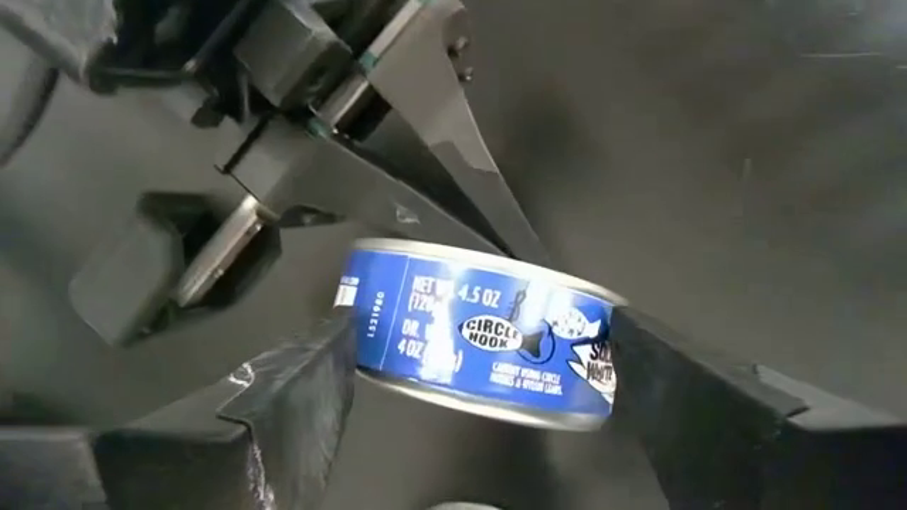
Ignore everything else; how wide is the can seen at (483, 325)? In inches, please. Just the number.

1.3

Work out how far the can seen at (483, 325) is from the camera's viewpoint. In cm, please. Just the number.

9.8

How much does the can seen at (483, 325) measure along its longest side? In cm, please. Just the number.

6.7

